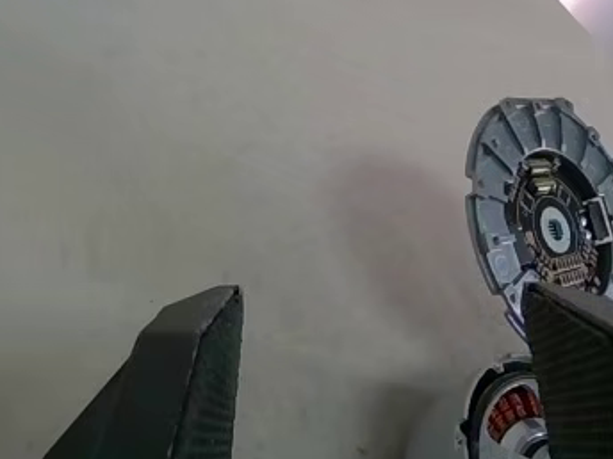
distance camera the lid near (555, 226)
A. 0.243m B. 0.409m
A. 0.243m
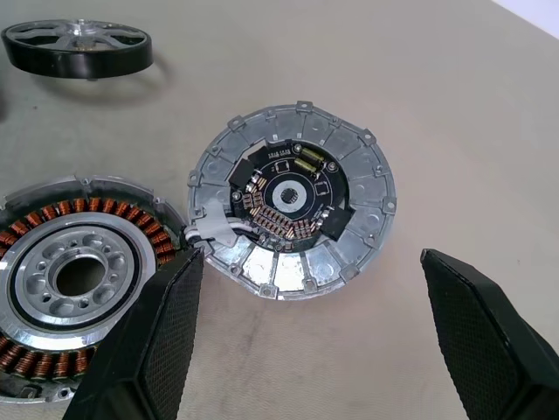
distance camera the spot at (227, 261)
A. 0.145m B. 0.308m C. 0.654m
A. 0.145m
